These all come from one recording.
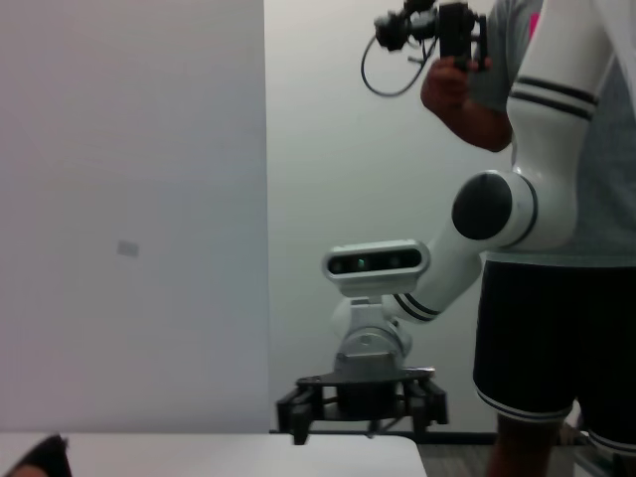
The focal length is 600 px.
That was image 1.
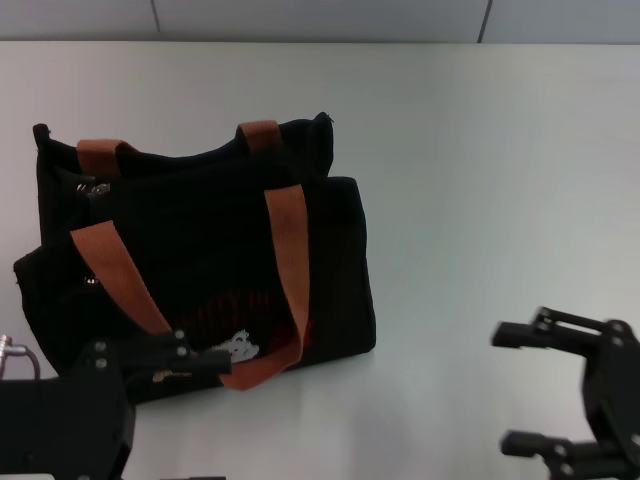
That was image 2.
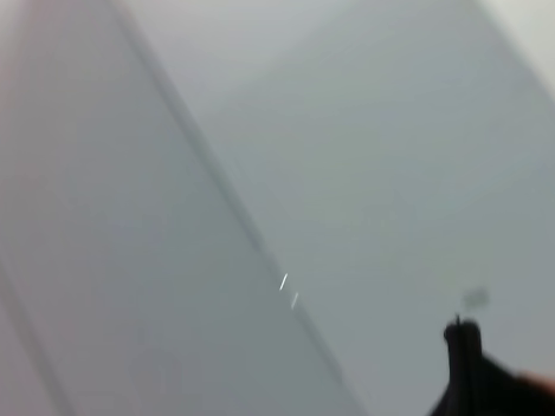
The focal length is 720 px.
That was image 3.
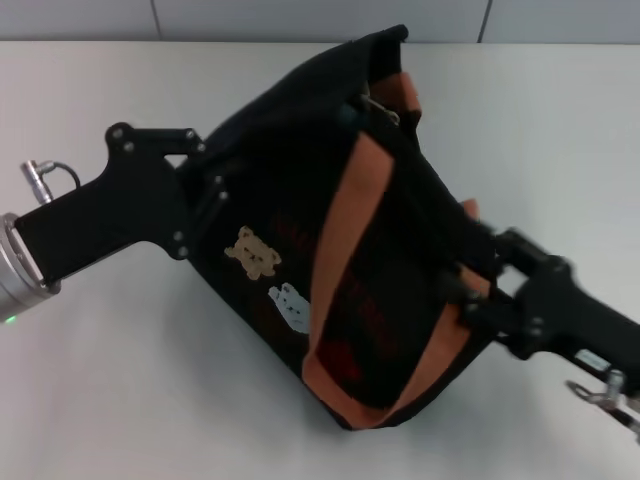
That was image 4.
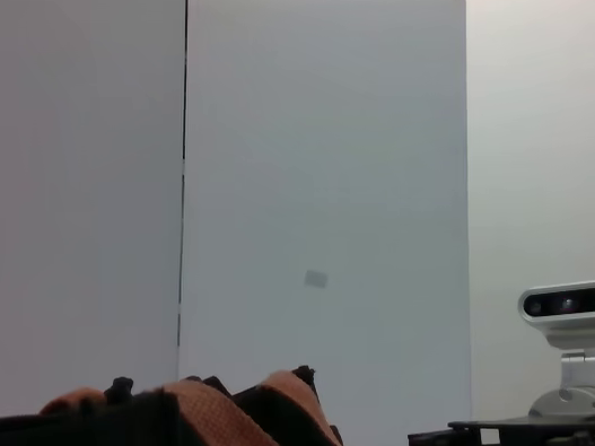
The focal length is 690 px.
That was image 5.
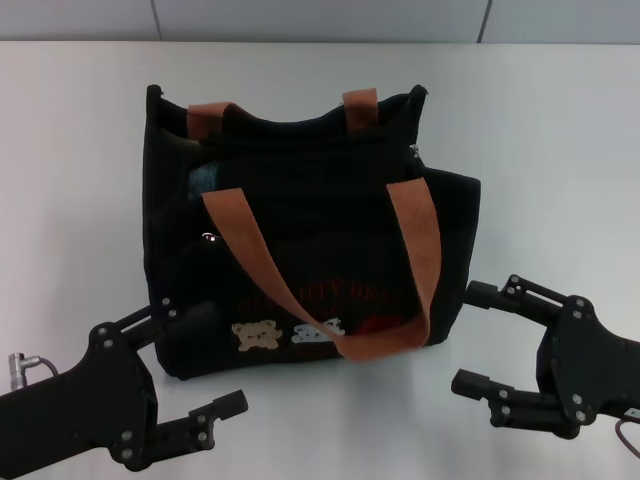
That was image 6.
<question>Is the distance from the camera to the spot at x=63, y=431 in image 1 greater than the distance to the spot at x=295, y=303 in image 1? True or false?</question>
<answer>false</answer>
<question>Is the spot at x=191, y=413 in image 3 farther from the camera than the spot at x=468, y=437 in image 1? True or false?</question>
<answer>false</answer>
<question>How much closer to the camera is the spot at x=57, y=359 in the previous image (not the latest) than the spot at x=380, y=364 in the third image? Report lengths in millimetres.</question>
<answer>110</answer>
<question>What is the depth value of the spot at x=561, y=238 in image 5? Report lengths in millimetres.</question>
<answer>823</answer>
